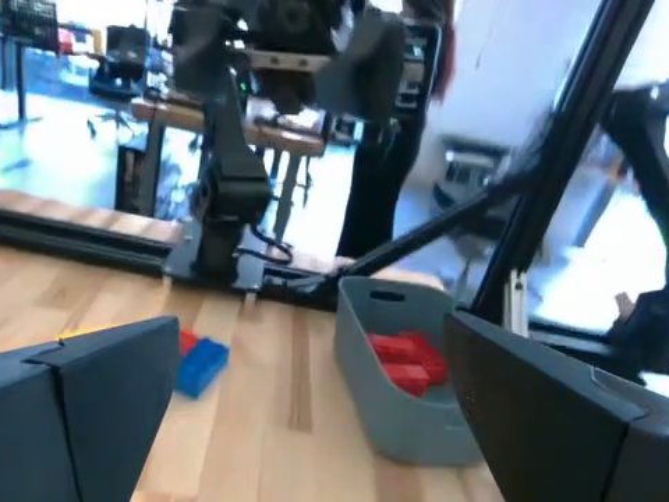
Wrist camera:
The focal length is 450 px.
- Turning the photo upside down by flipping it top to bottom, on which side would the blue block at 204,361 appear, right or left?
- left
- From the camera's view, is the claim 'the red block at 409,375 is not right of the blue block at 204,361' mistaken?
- yes
